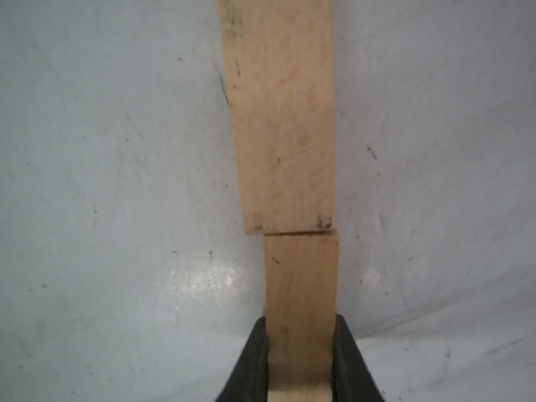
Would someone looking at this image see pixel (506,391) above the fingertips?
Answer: no
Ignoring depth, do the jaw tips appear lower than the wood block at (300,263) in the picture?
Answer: yes
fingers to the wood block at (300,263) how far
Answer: about 3.9 centimeters
